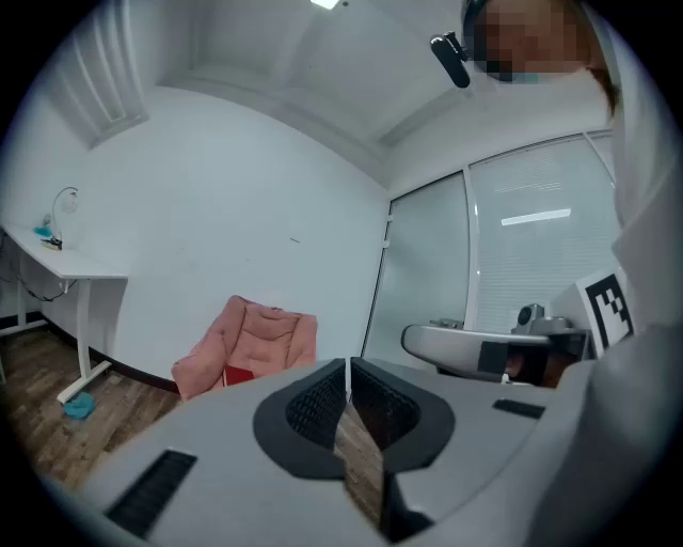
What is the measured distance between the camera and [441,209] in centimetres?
122.2

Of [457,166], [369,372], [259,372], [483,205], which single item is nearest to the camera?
[369,372]

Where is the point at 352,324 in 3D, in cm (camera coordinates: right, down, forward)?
(9.1, 46.9, 147.2)

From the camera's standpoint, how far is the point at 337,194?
145.1 cm

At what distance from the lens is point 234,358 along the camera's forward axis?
0.77 m

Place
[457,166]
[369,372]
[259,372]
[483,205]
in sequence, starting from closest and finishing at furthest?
[369,372], [259,372], [483,205], [457,166]

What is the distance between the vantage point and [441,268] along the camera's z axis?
1119mm

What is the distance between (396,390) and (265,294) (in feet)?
3.94

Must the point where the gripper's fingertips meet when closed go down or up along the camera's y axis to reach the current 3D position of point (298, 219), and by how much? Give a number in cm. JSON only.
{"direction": "up", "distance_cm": 50.3}

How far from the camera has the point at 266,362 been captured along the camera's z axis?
85.2 cm

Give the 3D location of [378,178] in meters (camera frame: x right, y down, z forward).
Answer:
(0.427, -1.158, 1.762)

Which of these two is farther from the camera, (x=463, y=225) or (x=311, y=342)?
(x=463, y=225)

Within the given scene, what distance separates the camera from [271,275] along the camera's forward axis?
1133 millimetres

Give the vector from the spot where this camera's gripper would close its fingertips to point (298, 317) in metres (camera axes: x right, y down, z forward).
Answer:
(-0.321, 0.251, 0.975)

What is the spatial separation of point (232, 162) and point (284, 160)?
0.44 meters

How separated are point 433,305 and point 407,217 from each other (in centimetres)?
91.5

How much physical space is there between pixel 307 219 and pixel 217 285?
2.816ft

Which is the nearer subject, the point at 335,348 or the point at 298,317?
the point at 298,317

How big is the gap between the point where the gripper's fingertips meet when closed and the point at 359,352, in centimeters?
156.4

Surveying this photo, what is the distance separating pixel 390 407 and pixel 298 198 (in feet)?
4.73

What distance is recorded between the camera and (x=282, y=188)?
1187 mm

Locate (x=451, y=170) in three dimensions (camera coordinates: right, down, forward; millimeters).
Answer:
(1007, -963, 1169)

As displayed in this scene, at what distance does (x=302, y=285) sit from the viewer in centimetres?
125.0

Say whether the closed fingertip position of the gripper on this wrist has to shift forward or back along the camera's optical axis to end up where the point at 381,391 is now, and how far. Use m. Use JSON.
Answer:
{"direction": "back", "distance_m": 0.038}

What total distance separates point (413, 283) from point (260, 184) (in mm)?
1485

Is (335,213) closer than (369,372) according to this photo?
No

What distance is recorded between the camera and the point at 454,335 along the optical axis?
0.09m
